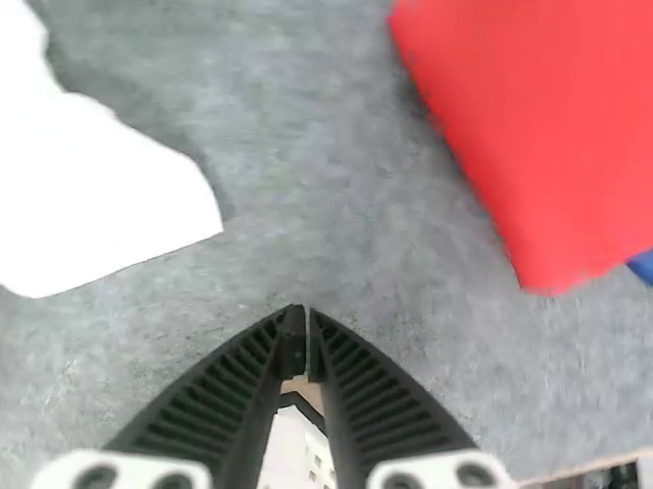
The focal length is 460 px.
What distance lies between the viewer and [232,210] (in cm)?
23.0

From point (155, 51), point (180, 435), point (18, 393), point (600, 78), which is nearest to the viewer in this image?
point (180, 435)

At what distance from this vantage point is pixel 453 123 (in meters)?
0.203

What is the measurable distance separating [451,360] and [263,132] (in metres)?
0.155

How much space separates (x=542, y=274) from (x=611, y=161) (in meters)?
0.056

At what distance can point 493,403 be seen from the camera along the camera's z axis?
10.07 inches

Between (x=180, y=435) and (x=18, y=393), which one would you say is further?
(x=18, y=393)

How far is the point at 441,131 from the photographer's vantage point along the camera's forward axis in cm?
22.8

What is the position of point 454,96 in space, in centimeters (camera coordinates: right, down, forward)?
(5.0, -6.3, 19.7)

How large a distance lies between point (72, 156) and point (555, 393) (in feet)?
0.922

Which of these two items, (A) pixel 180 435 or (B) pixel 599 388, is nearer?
(A) pixel 180 435

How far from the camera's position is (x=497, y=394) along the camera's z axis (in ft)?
0.837

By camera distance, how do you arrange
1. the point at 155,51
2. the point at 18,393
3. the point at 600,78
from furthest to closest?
the point at 18,393
the point at 155,51
the point at 600,78

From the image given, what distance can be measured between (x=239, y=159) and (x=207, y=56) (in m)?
0.049

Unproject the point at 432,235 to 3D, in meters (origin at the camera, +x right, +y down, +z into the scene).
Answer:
(0.049, -0.005, 0.237)

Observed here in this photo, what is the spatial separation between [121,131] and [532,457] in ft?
0.922

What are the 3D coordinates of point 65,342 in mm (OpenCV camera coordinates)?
(-139, 51, 238)

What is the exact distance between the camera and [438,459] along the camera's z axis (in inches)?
2.96

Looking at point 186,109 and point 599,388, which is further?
point 599,388

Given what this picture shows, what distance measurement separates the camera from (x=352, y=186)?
0.758ft

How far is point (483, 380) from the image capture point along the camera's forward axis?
25.3 cm

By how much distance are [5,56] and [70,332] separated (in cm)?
13.6

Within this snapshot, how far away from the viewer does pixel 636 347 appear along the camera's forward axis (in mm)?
257
